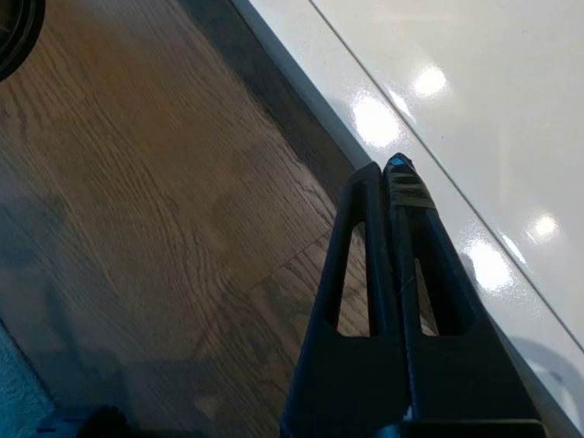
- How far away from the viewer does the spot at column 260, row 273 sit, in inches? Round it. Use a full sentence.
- From the lens, the spot at column 260, row 273 is about 24 in away.
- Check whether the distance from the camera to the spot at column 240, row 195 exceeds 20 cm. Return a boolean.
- true
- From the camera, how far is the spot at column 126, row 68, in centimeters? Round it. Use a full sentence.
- Measured from the camera, the spot at column 126, row 68 is 63 cm away.
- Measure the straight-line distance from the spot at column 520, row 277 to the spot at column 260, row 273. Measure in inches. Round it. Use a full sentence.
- The Euclidean distance from the spot at column 520, row 277 to the spot at column 260, row 273 measures 18 in.
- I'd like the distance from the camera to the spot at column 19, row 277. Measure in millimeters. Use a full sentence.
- The camera is separated from the spot at column 19, row 277 by 651 mm.
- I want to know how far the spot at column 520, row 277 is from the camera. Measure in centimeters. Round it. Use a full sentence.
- The spot at column 520, row 277 is at a depth of 16 cm.
